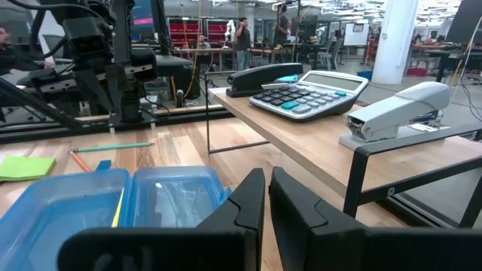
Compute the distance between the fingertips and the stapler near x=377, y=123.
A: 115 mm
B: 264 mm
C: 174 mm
C
